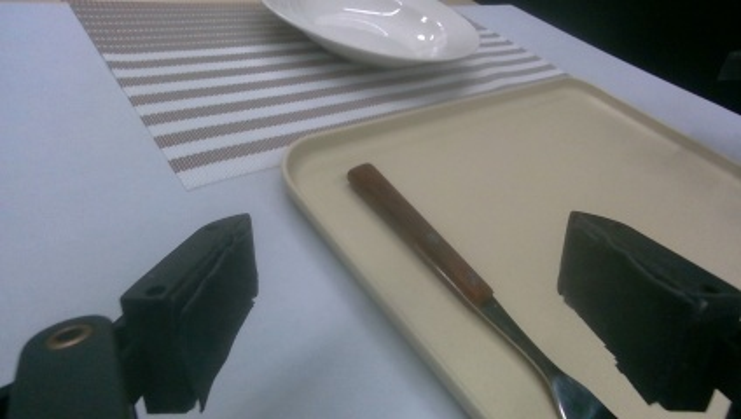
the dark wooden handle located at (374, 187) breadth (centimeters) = 1.5
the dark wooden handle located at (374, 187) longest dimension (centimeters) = 10.0
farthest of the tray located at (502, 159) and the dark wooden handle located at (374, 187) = tray
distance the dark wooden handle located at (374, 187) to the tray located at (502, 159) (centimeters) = 11.9
